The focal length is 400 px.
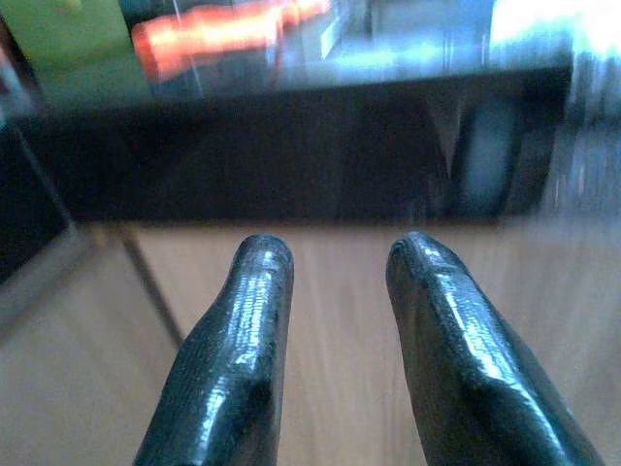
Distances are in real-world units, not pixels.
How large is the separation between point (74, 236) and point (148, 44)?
20.8 centimetres

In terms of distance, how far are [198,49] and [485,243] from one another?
329 millimetres

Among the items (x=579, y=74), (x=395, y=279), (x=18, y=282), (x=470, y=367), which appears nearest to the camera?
(x=470, y=367)

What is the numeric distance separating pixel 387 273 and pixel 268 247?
3.9 cm

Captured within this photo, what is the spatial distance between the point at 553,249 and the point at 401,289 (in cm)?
25.0

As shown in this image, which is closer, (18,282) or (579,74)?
(579,74)

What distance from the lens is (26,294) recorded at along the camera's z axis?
1.001 feet

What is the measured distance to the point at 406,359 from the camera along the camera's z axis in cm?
8.7

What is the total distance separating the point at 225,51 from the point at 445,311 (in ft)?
1.247

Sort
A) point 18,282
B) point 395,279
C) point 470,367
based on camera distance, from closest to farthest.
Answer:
point 470,367
point 395,279
point 18,282

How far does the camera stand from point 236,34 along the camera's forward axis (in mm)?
405

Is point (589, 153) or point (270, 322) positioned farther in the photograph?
point (589, 153)

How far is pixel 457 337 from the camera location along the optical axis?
0.200 ft

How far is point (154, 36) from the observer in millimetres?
404

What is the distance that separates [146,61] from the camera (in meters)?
0.398

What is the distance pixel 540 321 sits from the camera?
0.328 metres

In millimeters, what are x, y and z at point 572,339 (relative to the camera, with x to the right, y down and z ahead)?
(222, 92, 332)

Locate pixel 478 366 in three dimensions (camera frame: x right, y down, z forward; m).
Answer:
(0.024, 0.020, 0.057)

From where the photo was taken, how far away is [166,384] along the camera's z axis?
0.061 meters

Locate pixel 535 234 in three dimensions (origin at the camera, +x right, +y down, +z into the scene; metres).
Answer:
(0.160, 0.002, 0.281)

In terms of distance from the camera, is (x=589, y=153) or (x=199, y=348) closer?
(x=199, y=348)

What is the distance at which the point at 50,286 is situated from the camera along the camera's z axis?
32.2cm

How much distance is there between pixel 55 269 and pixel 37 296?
28 mm
